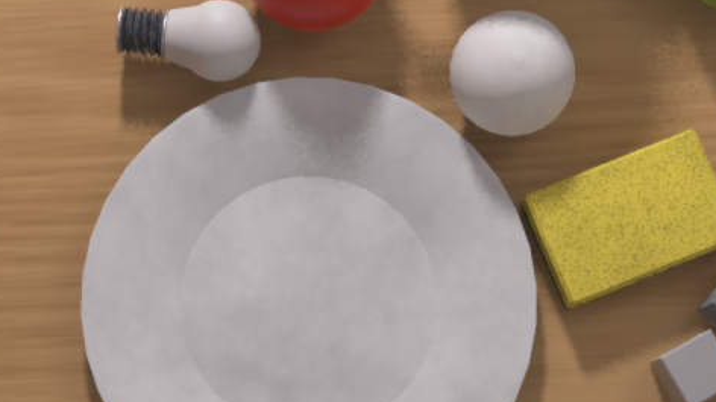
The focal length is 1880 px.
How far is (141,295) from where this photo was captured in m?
0.977

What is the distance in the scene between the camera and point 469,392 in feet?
3.189

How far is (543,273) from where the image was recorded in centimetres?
99.7

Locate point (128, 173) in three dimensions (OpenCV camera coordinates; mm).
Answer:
(-120, -14, 980)

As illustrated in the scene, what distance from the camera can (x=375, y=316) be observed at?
986 millimetres

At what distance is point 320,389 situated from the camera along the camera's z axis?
0.979m

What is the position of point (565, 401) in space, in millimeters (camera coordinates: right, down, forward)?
(109, 105, 986)

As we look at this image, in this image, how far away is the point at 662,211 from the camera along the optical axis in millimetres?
979

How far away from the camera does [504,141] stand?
1008 mm

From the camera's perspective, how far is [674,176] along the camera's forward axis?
0.983 meters
